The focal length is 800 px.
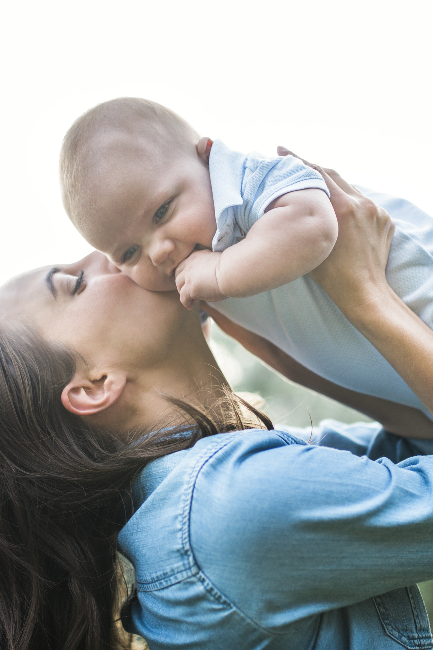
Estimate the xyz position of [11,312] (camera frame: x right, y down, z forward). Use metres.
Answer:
(-0.48, -0.03, 1.85)

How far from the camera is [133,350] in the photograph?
5.93ft

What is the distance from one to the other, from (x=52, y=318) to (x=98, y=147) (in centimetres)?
49

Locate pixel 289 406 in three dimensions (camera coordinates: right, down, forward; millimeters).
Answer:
(1464, 1624, 16157)

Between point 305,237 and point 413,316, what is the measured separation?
26 cm

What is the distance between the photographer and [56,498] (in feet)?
5.55

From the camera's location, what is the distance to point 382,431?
200 cm

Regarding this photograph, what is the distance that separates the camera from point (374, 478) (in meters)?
1.30

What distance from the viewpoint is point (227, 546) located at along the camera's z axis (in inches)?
50.5

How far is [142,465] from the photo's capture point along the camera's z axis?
1.66 metres

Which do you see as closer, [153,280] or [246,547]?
[246,547]

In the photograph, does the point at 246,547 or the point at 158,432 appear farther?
the point at 158,432

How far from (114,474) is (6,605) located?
0.37 metres

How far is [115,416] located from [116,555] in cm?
31

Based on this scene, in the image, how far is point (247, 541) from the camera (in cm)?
126

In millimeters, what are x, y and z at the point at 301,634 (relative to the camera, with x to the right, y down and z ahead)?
(142, 519, 1351)

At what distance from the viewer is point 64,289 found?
186cm

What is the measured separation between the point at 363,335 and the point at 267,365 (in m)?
0.54

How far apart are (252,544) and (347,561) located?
15 centimetres

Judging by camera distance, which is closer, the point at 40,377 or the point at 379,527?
the point at 379,527

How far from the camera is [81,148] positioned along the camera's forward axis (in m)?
2.07
